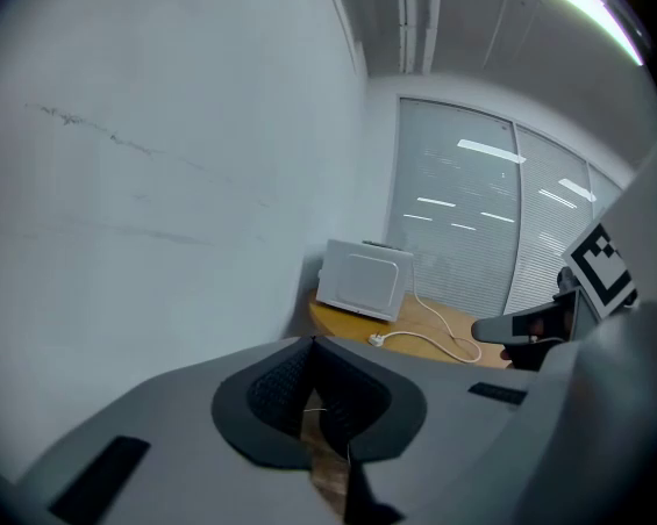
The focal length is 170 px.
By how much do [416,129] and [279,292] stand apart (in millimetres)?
1556

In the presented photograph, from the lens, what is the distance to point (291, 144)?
0.39 meters

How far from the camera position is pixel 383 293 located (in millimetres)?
561

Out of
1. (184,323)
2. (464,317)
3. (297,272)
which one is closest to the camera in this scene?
(184,323)

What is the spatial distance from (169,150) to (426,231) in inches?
53.76

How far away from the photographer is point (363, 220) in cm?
124.3

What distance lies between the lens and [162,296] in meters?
0.18

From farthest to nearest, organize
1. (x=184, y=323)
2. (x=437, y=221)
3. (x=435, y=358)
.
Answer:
1. (x=437, y=221)
2. (x=435, y=358)
3. (x=184, y=323)

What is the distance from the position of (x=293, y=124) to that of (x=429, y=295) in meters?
1.30

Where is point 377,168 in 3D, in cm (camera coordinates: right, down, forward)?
(37.5, -69.6, 119.3)

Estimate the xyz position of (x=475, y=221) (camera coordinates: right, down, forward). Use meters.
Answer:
(1.068, -0.282, 1.061)

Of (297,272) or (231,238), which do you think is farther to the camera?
(297,272)

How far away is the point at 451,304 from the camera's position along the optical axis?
1140 mm

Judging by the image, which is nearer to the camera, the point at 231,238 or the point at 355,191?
the point at 231,238

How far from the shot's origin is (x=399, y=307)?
1.821 feet

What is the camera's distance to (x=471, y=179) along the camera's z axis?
3.411 feet

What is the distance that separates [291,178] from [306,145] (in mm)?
133

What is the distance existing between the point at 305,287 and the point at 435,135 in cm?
149.7

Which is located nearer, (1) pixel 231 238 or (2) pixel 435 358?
(1) pixel 231 238

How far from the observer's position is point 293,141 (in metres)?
0.39

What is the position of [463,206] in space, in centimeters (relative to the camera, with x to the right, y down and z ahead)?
(98.7, -39.4, 107.7)

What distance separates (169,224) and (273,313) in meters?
0.40

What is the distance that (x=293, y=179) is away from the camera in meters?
0.44
